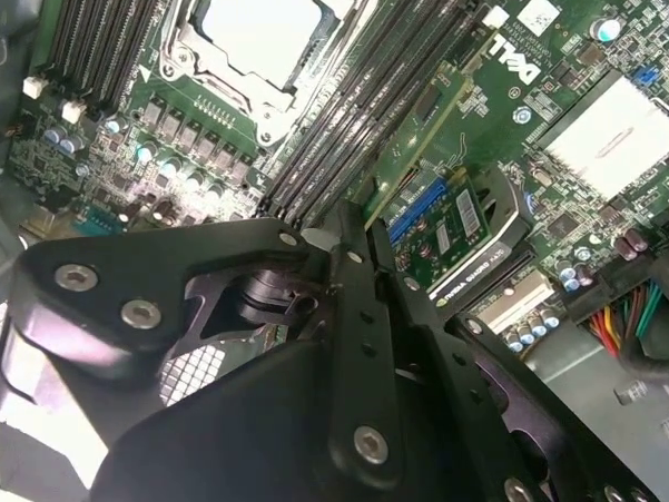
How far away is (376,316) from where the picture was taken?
0.099 meters

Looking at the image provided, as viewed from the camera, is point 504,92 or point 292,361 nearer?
point 292,361

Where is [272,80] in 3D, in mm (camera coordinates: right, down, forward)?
(-29, -79, 204)

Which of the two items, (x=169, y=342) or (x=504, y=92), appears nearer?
(x=169, y=342)

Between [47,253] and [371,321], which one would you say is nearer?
[47,253]

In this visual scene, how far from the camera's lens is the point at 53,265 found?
0.073 metres

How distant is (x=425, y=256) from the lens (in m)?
0.198

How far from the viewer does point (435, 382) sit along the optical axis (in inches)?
3.59

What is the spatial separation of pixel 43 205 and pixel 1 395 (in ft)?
0.647

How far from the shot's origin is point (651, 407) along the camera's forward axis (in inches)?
8.06

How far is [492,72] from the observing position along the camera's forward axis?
0.651 ft

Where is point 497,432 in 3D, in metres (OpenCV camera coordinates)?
(0.030, 0.033, 0.080)

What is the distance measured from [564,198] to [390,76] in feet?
0.362

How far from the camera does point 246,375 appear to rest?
76 millimetres

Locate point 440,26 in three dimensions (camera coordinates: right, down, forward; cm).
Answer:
(4.5, -9.6, 18.8)

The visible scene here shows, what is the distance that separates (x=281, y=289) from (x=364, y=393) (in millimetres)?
47

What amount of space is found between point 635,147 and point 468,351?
0.515ft

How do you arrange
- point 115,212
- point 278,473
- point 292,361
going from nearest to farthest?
point 278,473
point 292,361
point 115,212

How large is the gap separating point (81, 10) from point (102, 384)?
0.204 metres

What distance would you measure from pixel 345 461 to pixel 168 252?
0.177 ft

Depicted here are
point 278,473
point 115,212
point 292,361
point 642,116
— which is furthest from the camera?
point 115,212

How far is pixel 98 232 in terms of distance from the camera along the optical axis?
261 millimetres

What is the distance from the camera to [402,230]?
0.772 feet
